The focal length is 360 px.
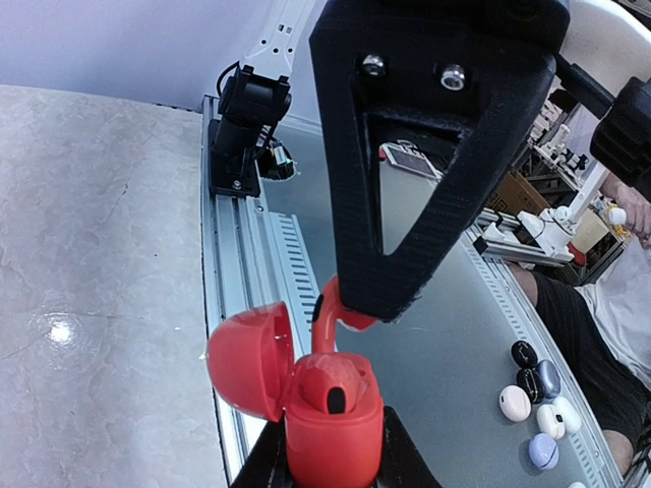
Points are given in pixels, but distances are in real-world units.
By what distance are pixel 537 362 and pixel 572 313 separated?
39.8 cm

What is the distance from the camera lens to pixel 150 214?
1.223 ft

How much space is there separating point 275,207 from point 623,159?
0.43 meters

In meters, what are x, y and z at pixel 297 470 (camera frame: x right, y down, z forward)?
(-0.006, 0.045, 0.062)

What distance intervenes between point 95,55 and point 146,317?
54.1 centimetres

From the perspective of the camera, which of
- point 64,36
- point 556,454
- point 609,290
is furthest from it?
point 609,290

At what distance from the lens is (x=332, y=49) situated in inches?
3.27

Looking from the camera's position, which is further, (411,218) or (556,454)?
(411,218)

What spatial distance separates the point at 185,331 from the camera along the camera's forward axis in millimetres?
295

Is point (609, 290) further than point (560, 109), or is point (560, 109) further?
point (560, 109)

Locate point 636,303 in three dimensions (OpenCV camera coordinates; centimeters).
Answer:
(74.4, 14.2, 63.1)

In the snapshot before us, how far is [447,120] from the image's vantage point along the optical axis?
89mm

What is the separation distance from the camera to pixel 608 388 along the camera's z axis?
0.60m

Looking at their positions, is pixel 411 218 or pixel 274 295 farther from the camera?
pixel 411 218

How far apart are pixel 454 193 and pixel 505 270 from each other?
2.208 feet

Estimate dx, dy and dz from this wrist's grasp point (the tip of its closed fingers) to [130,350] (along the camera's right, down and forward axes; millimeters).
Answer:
(-163, 37, 164)

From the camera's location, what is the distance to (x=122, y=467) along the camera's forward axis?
0.19 meters

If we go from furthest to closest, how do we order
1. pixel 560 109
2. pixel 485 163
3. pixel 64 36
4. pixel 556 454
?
pixel 560 109, pixel 64 36, pixel 556 454, pixel 485 163

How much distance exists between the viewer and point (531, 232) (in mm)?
816

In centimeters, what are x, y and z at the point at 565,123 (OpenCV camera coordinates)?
(223.7, -113.8, 273.4)

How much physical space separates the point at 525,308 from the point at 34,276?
2.389 ft

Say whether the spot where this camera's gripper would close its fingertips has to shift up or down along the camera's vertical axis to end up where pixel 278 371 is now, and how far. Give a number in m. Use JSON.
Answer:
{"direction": "up", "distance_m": 0.024}

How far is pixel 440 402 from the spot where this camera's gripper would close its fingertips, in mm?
315

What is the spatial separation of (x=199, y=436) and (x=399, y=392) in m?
0.20

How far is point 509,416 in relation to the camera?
1.212ft

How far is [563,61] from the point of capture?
0.282 ft

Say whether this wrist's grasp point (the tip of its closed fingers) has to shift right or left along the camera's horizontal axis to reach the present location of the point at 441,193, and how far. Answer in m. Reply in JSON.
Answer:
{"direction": "right", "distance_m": 0.025}
